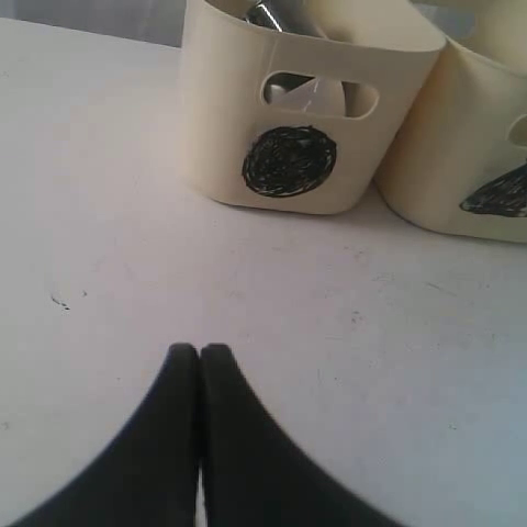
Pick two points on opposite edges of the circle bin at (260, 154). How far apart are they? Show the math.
Actual span ≈ 15.5 cm
Edges: (183, 107), (408, 107)
Span in the image = 408 - 183 = 225 px
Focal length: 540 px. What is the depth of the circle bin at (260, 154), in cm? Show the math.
Distance from the camera = focal length · actual span / span in the image = 540 · 15.5 / 225 = 37.2 cm
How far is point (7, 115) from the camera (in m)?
0.478
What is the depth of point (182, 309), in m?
0.325
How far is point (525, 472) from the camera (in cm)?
27.6
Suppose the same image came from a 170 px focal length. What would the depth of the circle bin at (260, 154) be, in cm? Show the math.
Distance from the camera = focal length · actual span / span in the image = 170 · 15.5 / 225 = 11.7 cm
